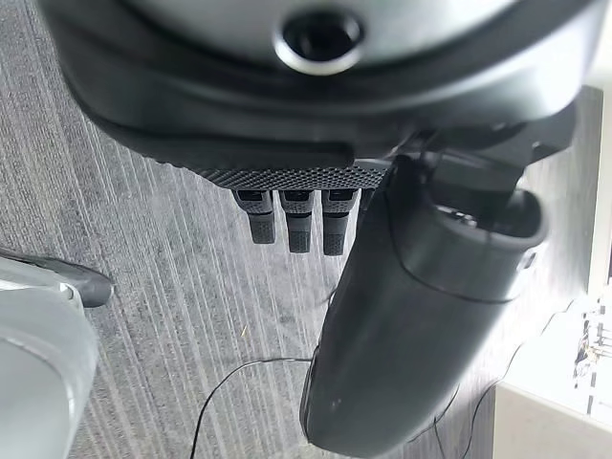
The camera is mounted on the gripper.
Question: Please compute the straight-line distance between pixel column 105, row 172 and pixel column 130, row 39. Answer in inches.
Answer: 22.7 inches

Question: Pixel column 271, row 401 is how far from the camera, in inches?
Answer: 29.0 inches

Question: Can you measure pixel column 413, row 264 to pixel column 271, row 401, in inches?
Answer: 31.5 inches

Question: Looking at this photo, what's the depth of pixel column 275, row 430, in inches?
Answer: 29.8 inches

